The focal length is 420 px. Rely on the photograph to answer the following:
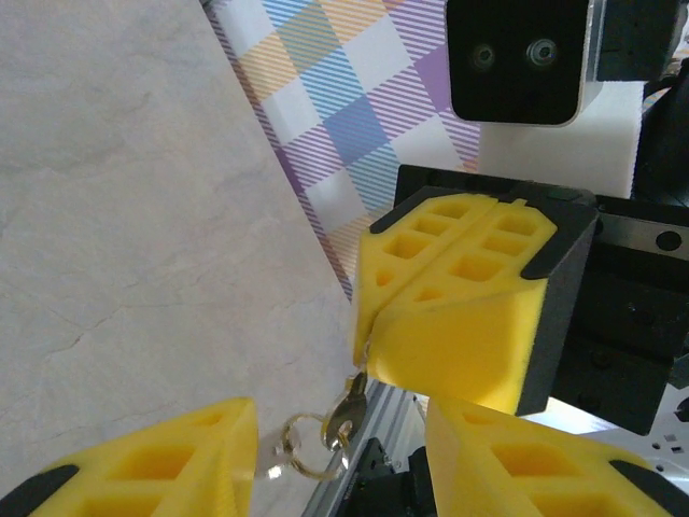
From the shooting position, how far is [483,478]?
0.060 m

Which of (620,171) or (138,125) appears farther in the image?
(138,125)

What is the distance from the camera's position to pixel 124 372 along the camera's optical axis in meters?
0.305

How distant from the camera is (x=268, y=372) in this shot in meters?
0.445

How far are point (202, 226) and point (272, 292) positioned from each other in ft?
0.388

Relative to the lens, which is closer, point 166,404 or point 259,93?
point 166,404

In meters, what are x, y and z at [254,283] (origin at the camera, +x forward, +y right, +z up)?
(0.490, -0.097, -0.028)

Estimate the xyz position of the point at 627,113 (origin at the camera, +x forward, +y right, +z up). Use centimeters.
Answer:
(12.7, 8.7, 4.4)

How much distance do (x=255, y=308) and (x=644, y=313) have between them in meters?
0.395

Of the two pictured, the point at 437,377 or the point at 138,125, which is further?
the point at 138,125

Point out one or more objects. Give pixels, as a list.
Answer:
- key (347, 410)

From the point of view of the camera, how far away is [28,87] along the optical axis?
1.099 ft

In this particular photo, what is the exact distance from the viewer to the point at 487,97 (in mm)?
136

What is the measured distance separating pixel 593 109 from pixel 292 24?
704 mm

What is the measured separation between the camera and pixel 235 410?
0.083m

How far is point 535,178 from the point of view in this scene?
0.148m

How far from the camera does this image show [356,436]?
1.779ft

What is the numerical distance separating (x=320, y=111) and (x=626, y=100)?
0.651 m
